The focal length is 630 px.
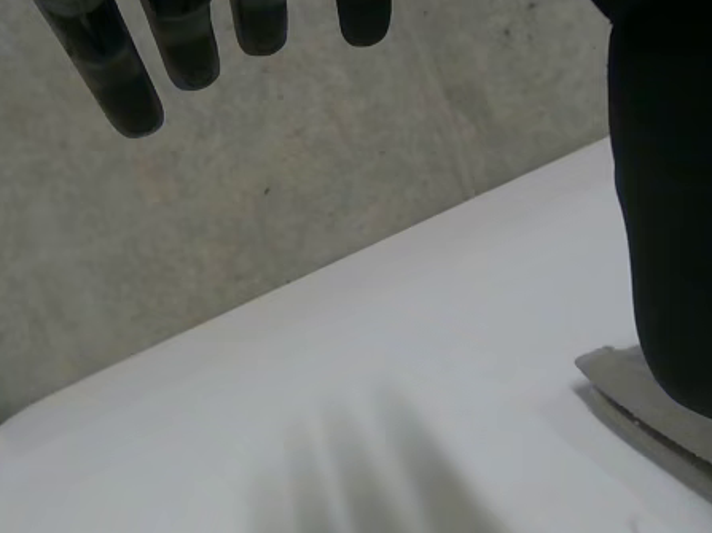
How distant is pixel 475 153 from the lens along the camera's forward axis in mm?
704

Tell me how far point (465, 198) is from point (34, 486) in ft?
1.631

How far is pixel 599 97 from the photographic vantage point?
0.717m

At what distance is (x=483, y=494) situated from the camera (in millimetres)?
245

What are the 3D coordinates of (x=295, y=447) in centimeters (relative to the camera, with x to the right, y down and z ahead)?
(-3.3, 10.0, 34.4)

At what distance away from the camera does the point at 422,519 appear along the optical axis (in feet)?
0.808

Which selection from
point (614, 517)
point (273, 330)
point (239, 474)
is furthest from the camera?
point (273, 330)

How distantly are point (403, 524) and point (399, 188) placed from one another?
0.487 metres

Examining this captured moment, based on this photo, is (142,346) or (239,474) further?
(142,346)

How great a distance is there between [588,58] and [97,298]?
601 mm

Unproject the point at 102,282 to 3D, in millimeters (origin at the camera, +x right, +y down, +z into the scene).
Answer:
(-263, 17, 661)

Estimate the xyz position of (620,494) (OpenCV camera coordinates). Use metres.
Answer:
(0.093, 0.081, 0.213)

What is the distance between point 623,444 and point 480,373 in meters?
0.106

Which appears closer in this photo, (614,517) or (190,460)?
(614,517)

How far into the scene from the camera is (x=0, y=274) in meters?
0.644

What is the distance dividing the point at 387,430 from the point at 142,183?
437 millimetres

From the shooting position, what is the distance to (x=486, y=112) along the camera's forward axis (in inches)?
27.41

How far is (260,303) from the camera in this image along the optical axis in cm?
66.2

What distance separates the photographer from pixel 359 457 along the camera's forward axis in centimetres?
30.8

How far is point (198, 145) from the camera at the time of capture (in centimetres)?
65.0

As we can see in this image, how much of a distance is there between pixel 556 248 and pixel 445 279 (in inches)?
3.53

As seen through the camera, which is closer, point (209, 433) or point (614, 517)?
point (614, 517)

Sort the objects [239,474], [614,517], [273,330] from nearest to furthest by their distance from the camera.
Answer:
[614,517]
[239,474]
[273,330]
